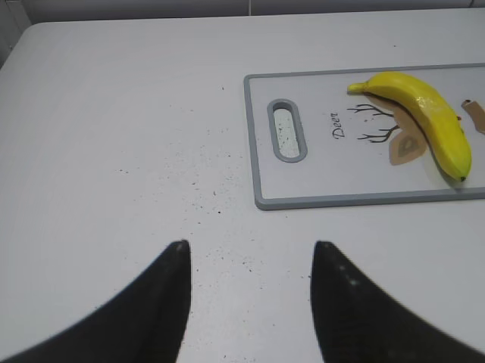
With the gripper at the image centre, which of its sides is more likely to bump the banana, left or right?
Answer: Right
Suppose two grippers wait at opposite side edges of the image. Which one, left or right, has the longer reach to the cutting board at 345,162?
Answer: Left
If the camera had to face the banana squarely, which way would it rotate, left or right?
Answer: Right
